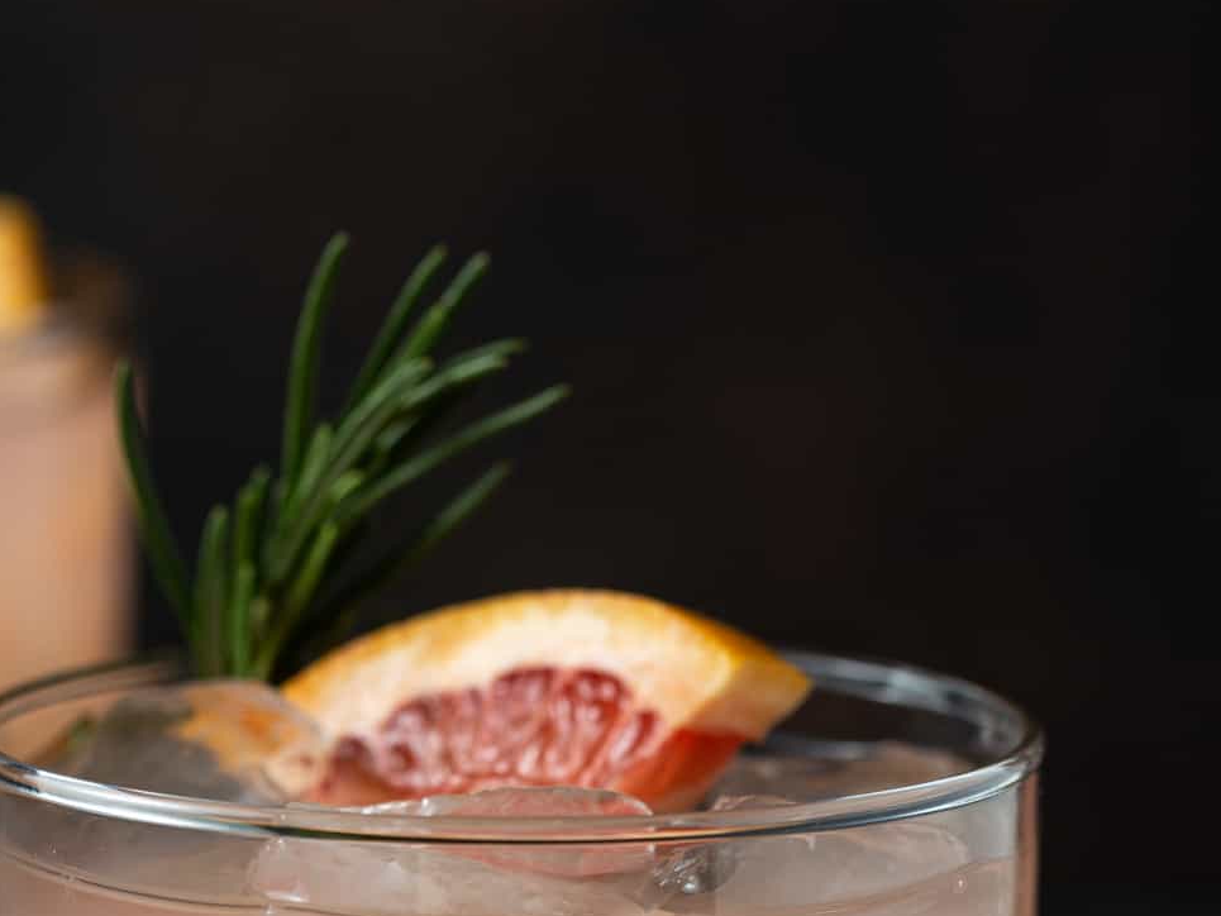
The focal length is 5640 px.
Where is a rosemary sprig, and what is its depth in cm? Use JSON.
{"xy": [329, 477], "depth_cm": 48.7}
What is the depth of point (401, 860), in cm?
44.1
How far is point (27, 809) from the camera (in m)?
0.464
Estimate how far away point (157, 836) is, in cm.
45.3
